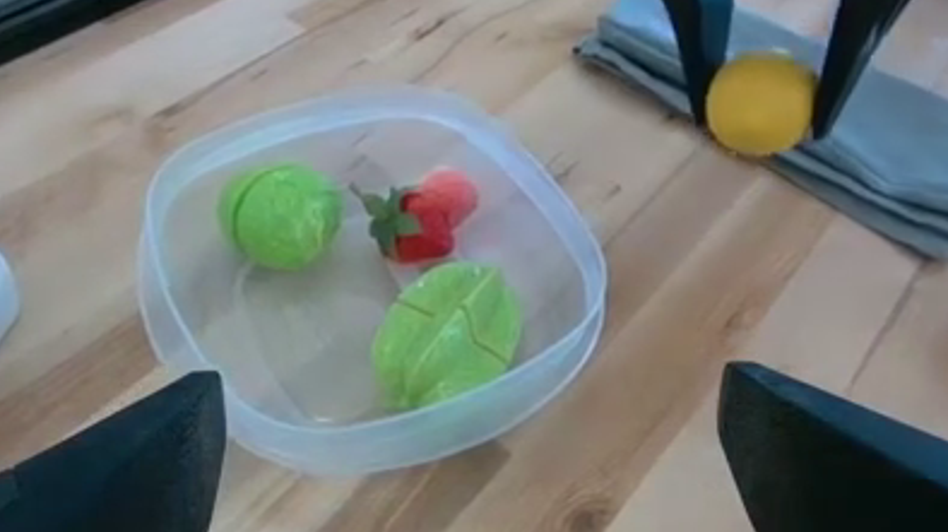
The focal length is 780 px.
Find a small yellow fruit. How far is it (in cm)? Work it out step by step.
Location: (761, 97)
Opposite edges: (762, 51), (762, 155)
Apparent size = 155 − 51 = 104 px
True size ≈ 4.1 cm
Distance from the camera = focal length × true size / apparent size = 780 × 4.1 / 104 = 30.7 cm
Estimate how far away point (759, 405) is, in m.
0.096
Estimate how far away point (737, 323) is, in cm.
35.6
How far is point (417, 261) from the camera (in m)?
0.358
